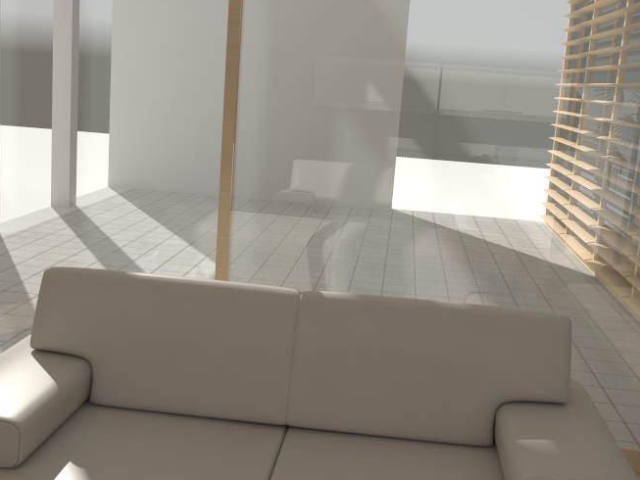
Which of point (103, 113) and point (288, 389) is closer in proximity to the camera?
point (288, 389)

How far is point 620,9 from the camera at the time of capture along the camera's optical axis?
3.36 meters

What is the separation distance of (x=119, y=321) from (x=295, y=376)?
0.61 m

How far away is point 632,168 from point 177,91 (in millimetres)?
1868

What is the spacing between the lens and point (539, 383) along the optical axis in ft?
8.97

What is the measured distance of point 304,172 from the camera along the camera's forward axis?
11.8ft

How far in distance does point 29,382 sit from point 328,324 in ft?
3.09

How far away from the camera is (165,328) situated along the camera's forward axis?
9.35 ft

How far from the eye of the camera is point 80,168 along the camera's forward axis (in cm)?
371

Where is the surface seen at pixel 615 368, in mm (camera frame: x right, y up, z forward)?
(1228, -535, 3605)

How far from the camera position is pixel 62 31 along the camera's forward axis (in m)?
3.62

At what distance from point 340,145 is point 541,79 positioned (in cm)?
83

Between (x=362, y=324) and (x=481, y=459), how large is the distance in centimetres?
56

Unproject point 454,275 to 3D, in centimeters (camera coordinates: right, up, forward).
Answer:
(56, -15, 360)

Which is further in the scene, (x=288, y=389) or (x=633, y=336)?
(x=633, y=336)

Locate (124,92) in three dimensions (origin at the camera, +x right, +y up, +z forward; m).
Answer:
(-0.82, 0.62, 3.63)

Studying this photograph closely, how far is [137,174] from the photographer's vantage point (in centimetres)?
369

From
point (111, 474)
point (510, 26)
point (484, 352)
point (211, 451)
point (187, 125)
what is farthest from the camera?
point (187, 125)

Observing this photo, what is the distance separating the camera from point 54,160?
3.72 meters

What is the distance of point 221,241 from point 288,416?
3.62 feet

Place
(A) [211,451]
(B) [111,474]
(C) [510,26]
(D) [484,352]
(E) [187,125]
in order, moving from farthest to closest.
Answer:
(E) [187,125] → (C) [510,26] → (D) [484,352] → (A) [211,451] → (B) [111,474]

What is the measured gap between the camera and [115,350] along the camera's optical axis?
2846mm

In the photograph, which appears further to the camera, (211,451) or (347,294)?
(347,294)
